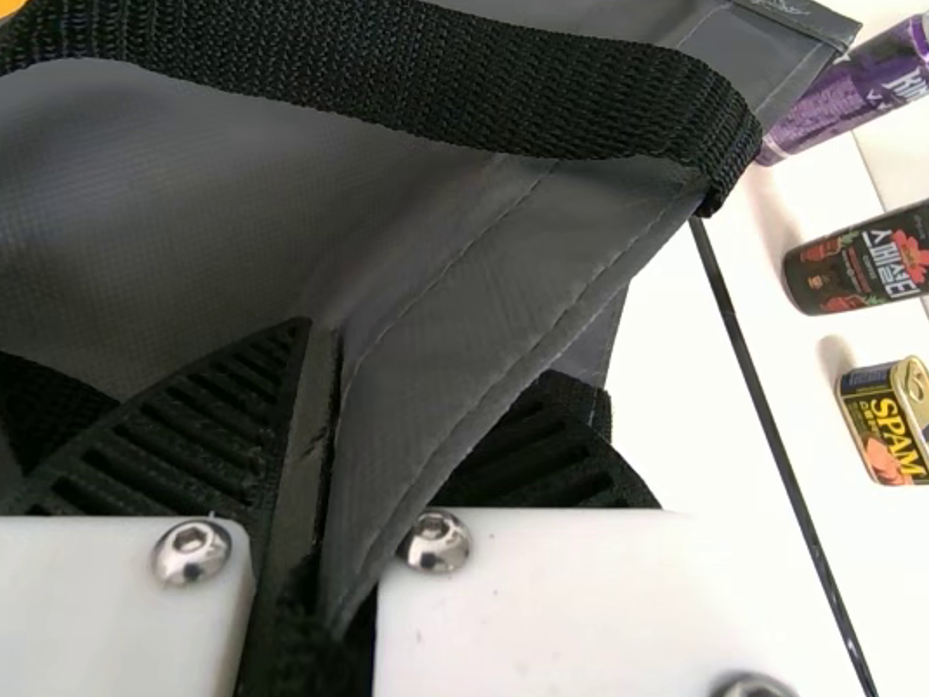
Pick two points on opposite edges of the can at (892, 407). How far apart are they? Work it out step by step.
Physical span ≈ 9.2 cm
Edge pixels: (876, 365), (922, 483)
Span in the image = sqrt((922 - 876)^2 + (483 - 365)^2) = 127 px
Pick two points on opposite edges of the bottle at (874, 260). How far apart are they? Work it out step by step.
Physical span ≈ 5.9 cm
Edge pixels: (863, 222), (887, 301)
Span in the image = sqrt((887 - 863)^2 + (301 - 222)^2) = 83 px
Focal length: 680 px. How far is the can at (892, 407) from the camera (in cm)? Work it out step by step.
Distance from the camera = focal length * physical span / span in the image = 680 * 9.2 / 127 = 49.3 cm
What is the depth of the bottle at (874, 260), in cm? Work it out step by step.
Distance from the camera = focal length * physical span / span in the image = 680 * 5.9 / 83 = 48.3 cm
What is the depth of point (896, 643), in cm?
49.6
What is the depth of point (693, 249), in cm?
52.0
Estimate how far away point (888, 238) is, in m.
0.48
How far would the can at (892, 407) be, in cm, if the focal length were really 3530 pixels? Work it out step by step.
Distance from the camera = focal length * physical span / span in the image = 3530 * 9.2 / 127 = 255.7 cm
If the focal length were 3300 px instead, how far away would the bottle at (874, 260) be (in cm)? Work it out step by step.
Distance from the camera = focal length * physical span / span in the image = 3300 * 5.9 / 83 = 234.6 cm
